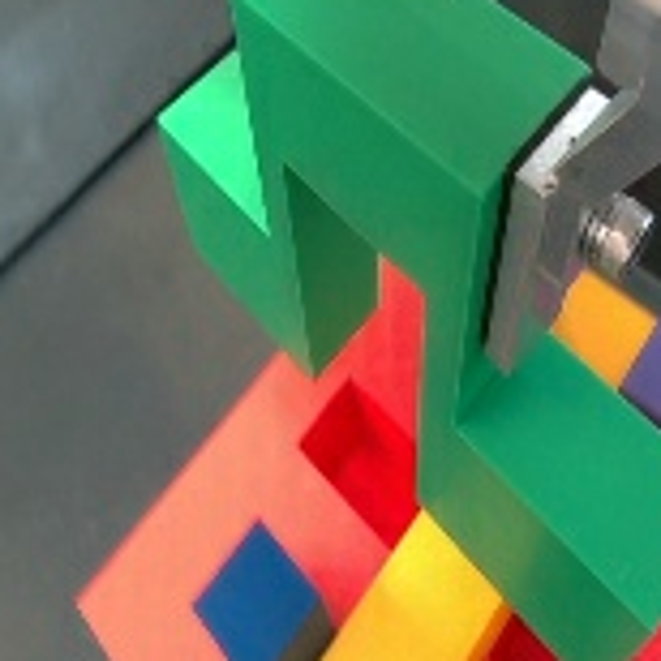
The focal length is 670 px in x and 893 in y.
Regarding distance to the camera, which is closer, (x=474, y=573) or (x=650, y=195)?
(x=474, y=573)

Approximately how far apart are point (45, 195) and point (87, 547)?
0.628 ft

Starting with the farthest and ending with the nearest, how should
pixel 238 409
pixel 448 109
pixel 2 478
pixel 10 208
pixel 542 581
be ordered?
pixel 10 208 → pixel 2 478 → pixel 238 409 → pixel 542 581 → pixel 448 109

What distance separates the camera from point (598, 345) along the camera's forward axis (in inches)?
10.07

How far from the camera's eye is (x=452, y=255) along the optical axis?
116 mm

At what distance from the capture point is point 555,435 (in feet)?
0.48

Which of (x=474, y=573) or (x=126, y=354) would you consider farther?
(x=126, y=354)

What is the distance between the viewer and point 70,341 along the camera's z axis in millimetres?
406

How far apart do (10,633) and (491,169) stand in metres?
0.32

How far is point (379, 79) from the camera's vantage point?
117mm

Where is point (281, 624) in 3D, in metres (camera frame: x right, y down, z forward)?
(-0.015, 0.067, 0.203)

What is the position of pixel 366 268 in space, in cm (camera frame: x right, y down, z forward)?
(1.1, -1.4, 19.9)

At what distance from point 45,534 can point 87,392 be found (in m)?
0.06

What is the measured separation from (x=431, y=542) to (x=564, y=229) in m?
0.14

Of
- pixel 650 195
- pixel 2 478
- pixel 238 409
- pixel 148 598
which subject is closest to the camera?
pixel 148 598

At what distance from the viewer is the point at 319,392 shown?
30.1 centimetres

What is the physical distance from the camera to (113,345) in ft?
1.31

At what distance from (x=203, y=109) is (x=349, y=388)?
0.445ft

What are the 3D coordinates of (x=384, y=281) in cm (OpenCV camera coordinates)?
(2.6, -1.8, 32.1)

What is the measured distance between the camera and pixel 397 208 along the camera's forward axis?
12.2 centimetres

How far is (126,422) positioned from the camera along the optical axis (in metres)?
0.38

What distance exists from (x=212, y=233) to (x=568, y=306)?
0.14 m
